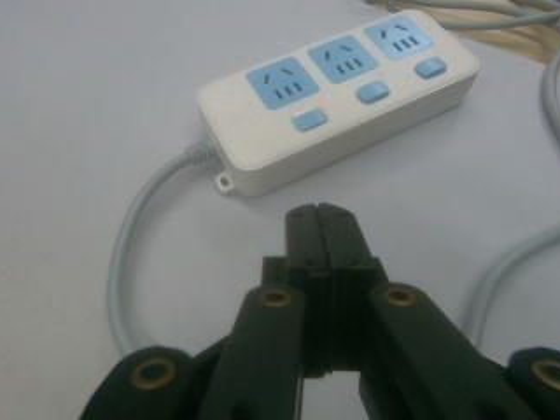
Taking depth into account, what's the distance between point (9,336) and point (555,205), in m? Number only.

0.300

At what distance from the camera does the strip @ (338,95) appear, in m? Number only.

0.219

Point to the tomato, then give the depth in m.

Not in view.

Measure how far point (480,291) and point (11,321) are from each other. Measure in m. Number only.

0.235

